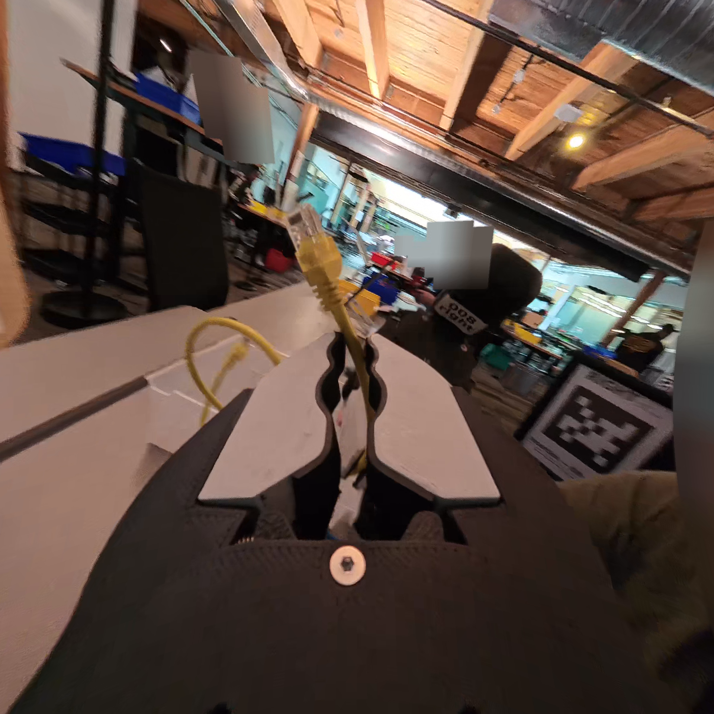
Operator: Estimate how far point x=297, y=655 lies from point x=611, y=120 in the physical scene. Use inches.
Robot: Roughly 222.9 inches
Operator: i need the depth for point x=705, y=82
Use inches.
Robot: Roughly 68.8 inches
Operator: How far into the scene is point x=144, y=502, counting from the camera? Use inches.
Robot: Roughly 2.5 inches
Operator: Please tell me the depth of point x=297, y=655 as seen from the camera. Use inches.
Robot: Roughly 1.6 inches
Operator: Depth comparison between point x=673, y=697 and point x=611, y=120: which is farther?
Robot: Point x=611, y=120
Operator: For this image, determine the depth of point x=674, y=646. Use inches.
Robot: Roughly 11.2 inches
